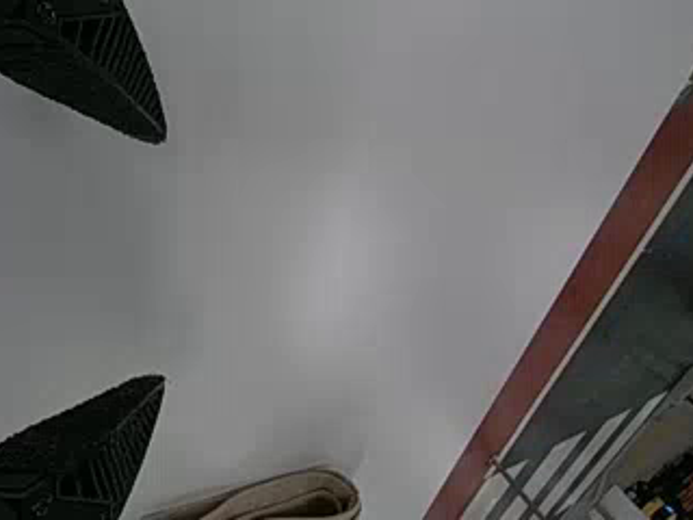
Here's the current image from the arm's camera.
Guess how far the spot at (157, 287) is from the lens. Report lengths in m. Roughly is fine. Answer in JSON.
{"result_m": 0.25}
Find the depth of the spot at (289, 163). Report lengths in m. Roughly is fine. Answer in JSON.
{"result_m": 0.25}
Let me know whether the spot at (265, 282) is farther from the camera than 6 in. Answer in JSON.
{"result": true}
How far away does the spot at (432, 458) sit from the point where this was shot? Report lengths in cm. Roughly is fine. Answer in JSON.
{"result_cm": 58}
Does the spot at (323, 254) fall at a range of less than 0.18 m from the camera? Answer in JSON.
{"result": false}
